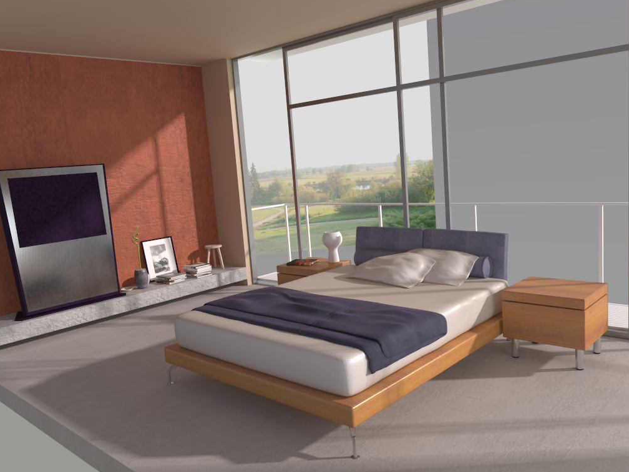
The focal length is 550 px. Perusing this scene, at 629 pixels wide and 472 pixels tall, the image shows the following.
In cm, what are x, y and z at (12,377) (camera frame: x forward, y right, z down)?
(494, -269, 126)

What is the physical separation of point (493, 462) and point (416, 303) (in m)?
1.42

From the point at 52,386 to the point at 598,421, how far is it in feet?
13.5

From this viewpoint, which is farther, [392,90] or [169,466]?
[392,90]

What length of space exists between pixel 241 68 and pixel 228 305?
69.0ft

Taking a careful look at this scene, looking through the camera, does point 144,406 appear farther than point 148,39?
No

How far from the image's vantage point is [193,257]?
7931 millimetres

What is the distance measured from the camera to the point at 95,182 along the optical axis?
21.1 feet

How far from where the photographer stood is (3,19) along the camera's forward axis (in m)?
4.94

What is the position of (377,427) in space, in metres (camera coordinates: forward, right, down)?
(3.51, 0.40, 1.22)

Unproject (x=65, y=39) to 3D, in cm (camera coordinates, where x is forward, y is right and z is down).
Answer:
(584, -262, -207)

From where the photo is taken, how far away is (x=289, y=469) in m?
3.11

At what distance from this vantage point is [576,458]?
3.00 metres

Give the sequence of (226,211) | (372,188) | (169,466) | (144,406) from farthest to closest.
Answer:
1. (372,188)
2. (226,211)
3. (144,406)
4. (169,466)

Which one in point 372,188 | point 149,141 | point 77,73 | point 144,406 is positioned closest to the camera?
point 144,406

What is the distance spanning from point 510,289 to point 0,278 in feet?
17.4

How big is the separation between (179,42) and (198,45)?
0.95 feet

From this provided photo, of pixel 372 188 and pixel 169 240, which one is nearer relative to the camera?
pixel 169 240

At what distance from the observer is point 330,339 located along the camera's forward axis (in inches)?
138

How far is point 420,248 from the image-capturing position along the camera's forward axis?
5.29 meters

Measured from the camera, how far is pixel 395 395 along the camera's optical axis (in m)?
3.44

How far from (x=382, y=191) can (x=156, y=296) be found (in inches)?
762

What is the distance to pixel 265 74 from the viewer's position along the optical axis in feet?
78.8
